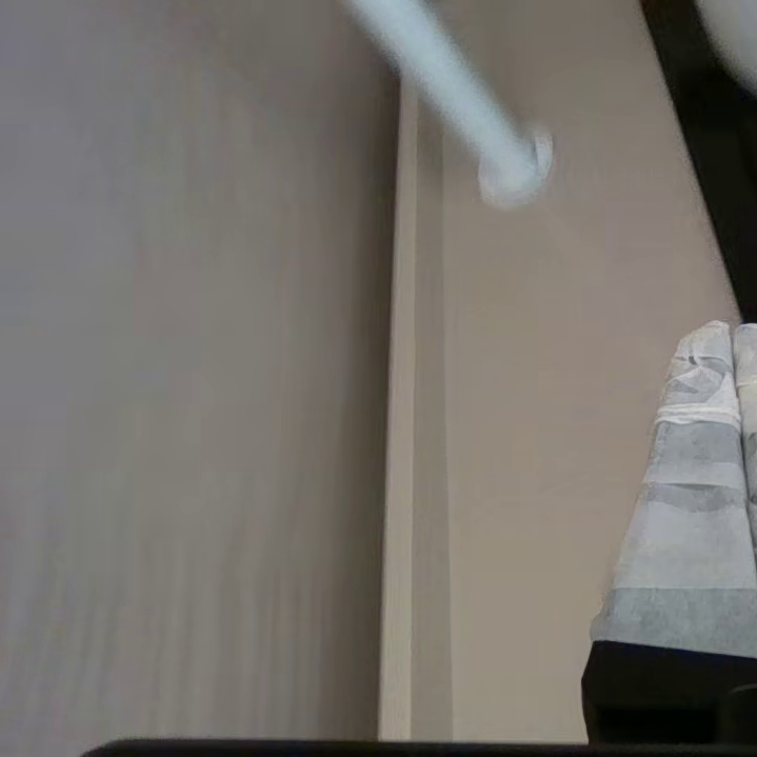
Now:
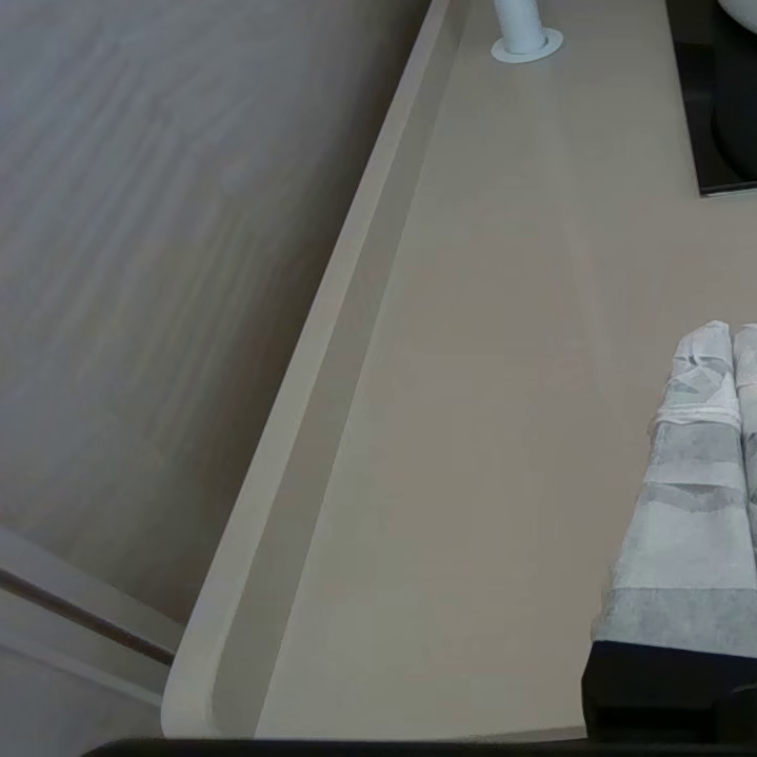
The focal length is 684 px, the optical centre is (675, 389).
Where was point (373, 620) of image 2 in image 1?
out of view
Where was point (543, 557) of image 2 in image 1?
out of view
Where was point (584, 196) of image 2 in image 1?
[627, 402]
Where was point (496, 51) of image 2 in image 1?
[485, 185]
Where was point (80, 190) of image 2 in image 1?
[108, 706]
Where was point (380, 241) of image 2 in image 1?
[426, 523]
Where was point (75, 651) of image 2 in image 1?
out of view
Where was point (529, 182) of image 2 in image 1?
[561, 389]
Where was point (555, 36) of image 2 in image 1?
[544, 149]
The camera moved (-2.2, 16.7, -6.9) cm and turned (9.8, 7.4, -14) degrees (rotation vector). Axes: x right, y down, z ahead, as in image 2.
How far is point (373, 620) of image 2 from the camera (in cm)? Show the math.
In image 1: out of view, so can't triangulate
Depth ~ 25.8 cm
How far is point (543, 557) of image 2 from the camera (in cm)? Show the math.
In image 1: out of view, so can't triangulate
Depth ~ 26.6 cm
